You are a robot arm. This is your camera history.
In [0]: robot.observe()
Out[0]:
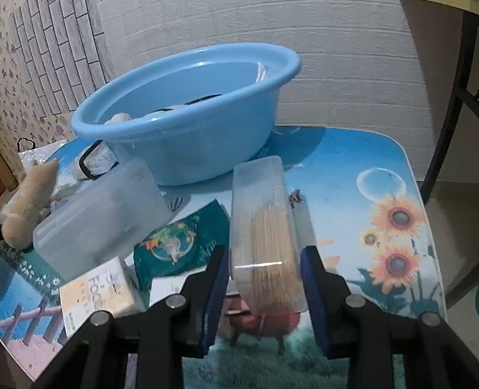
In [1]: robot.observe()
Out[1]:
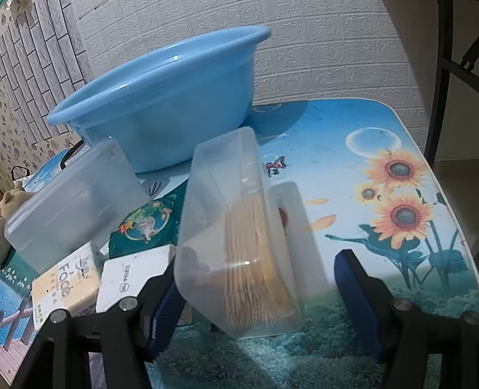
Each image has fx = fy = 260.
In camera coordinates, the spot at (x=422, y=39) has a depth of 49 centimetres.
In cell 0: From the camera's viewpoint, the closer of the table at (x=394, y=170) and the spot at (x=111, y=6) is the table at (x=394, y=170).
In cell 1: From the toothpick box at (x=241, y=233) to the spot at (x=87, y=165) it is 14 centimetres.
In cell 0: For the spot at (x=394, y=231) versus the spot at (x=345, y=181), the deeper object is the spot at (x=345, y=181).
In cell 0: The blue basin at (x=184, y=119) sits 16 centimetres from the camera.
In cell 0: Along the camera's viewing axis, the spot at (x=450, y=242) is 67 centimetres out.
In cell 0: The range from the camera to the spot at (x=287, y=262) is 10 centimetres.
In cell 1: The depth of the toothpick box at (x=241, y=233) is 9 centimetres.
